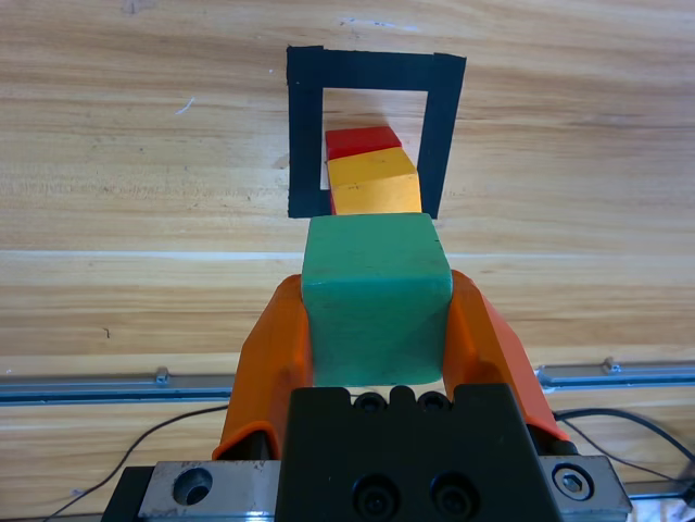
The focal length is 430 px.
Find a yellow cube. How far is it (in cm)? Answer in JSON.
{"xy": [375, 183], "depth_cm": 19.5}
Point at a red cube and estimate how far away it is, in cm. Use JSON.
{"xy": [361, 140], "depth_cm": 23.7}
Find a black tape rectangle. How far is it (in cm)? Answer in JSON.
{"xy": [305, 120], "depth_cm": 25.5}
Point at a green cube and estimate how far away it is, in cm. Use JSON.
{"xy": [375, 297], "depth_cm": 11.6}
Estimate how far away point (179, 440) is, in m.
0.388
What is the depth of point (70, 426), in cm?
36.6
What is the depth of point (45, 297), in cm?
30.0
